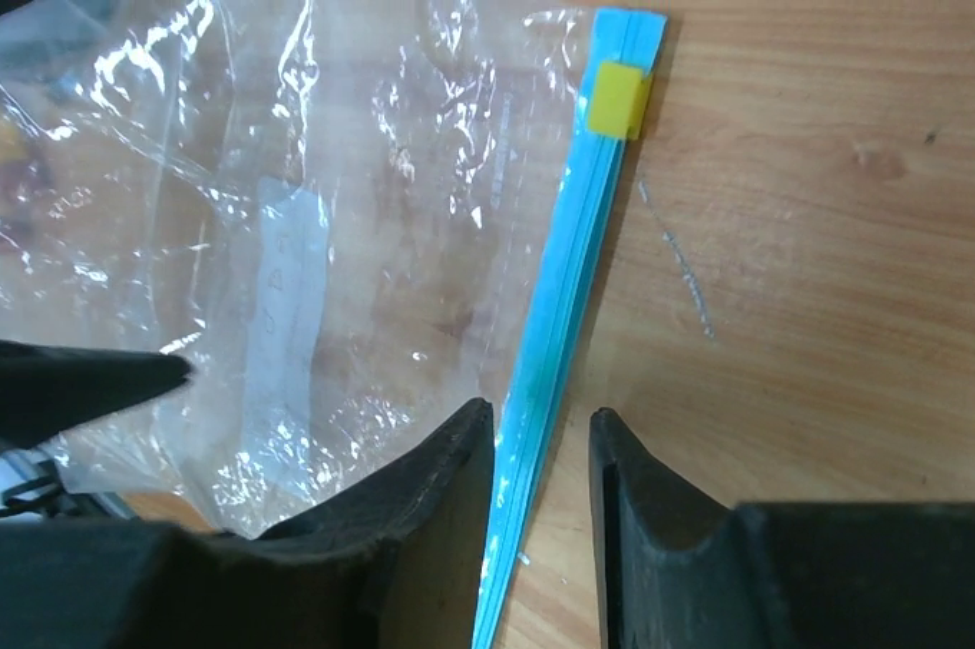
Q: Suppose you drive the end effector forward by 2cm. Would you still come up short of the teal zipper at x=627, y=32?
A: Yes
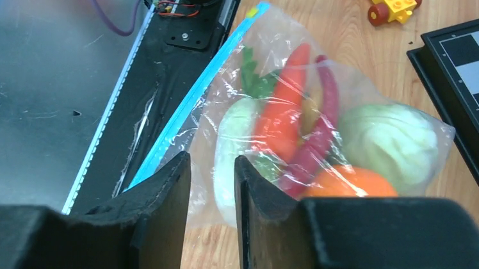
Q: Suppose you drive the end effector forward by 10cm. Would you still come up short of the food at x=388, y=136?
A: No
